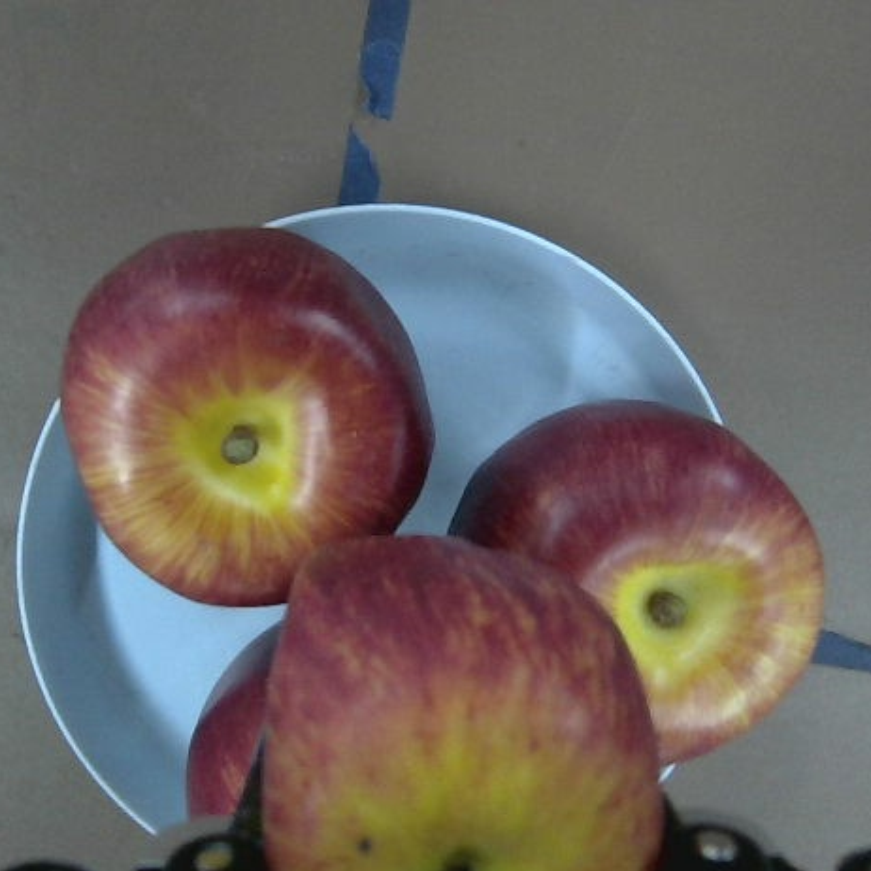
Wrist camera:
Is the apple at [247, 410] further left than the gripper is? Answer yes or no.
Yes.
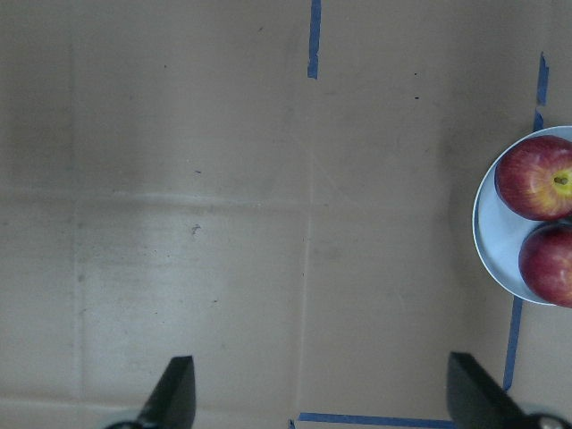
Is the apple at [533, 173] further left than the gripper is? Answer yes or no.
No.
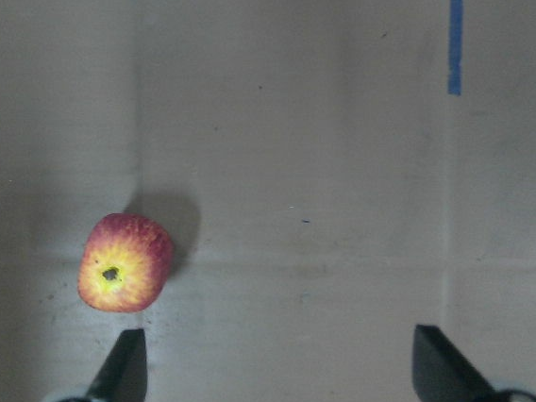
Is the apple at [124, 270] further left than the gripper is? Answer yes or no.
Yes.
